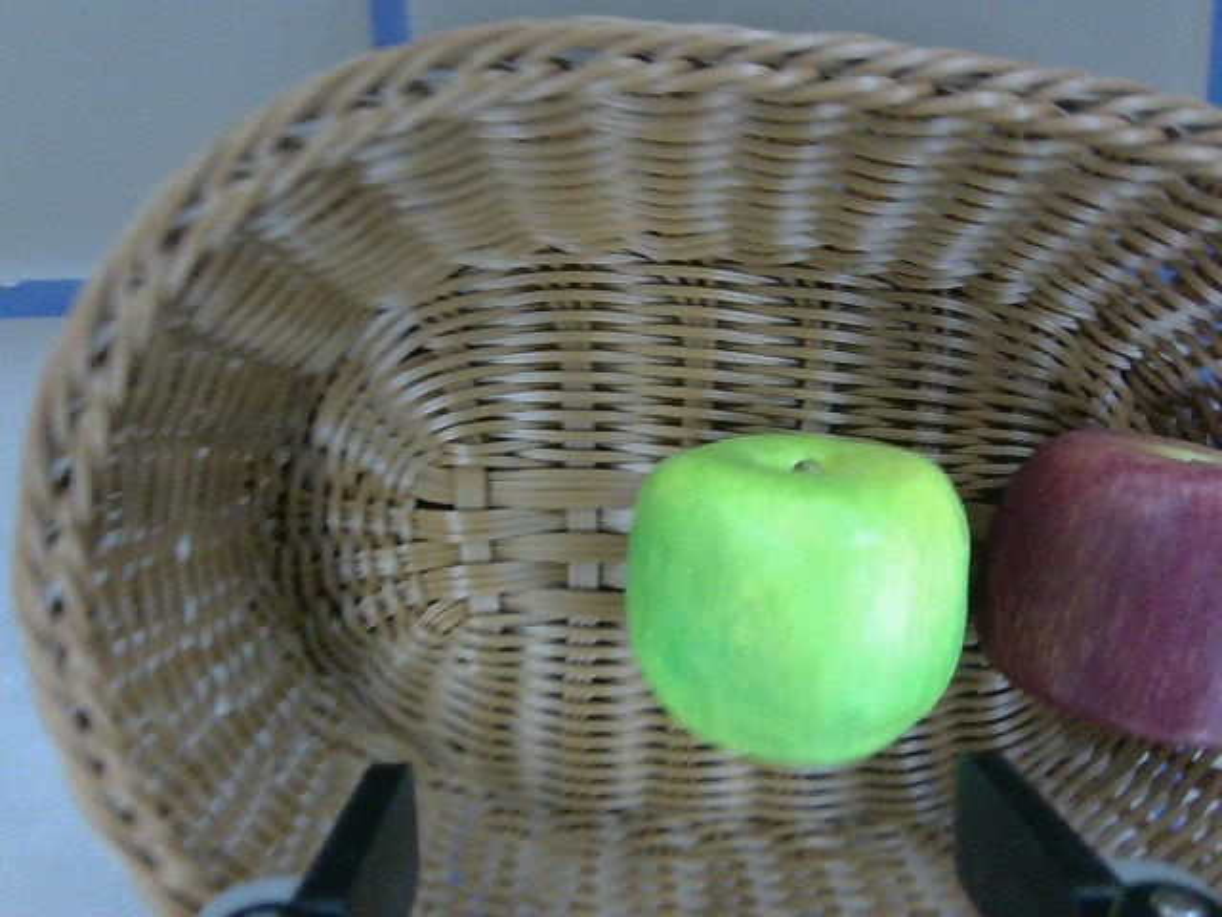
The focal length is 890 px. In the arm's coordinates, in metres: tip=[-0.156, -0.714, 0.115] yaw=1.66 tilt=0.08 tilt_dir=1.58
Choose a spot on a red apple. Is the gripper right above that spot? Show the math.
Red apple: pixel (1100, 610)
Spot straight below the gripper: (651, 685)
Offset right in the picture ≈ 0.104 m
Offset up in the picture ≈ 0.015 m
Picture right, in the arm's axes = (cos(yaw), sin(yaw)) = (cos(1.66), sin(1.66)) = (-0.089, 0.996)
Picture up, in the arm's axes = (-sin(yaw), cos(yaw)) = (-0.996, -0.089)
Move = offset right * picture right + offset up * picture up = 0.104 * (-0.089, 0.996) + 0.015 * (-0.996, -0.089) = (-0.024, 0.102) m
Target = tip + move = (-0.156, -0.714) + (-0.024, 0.102) = (-0.180, -0.612) m
Distance to move = sqrt((-0.024)^2 + 0.102^2) = 0.105 m
Lined up (within 0.02 m)? 0.105 >= 0.02, so no
